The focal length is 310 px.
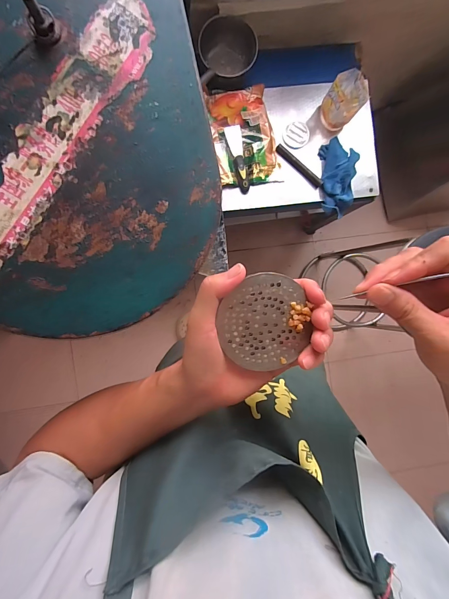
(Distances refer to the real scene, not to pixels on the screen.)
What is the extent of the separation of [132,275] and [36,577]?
0.242 metres

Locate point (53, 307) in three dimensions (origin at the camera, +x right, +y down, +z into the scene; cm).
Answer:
(-15.8, 0.7, 28.6)

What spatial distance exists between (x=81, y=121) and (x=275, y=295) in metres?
0.245

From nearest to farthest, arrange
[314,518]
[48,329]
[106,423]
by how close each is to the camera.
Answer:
[314,518], [48,329], [106,423]

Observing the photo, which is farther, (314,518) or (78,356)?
(78,356)

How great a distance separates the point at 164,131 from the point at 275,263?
1252 millimetres

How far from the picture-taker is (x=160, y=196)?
0.306 meters

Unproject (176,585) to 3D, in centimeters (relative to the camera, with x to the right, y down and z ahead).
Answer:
(-3.1, 18.6, 20.1)

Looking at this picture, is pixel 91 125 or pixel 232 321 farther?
pixel 91 125

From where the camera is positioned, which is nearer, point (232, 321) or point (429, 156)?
point (232, 321)

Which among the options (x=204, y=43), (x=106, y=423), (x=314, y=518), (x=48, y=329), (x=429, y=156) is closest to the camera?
(x=314, y=518)

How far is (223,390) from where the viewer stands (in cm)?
27.3

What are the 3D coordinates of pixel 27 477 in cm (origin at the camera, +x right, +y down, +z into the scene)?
(-19.0, 17.1, 29.7)

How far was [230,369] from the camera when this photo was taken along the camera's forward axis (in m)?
0.269

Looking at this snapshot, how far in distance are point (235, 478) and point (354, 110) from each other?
1.046 m

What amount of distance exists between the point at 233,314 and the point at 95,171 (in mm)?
192

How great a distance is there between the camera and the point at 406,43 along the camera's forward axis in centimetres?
113.9

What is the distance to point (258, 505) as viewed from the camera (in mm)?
269

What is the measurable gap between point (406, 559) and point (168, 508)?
18.4 cm

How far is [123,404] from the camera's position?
31.3cm

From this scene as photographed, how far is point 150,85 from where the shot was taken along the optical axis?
0.988 ft

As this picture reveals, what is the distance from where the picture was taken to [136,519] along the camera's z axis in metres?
0.242

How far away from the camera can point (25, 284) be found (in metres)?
0.281
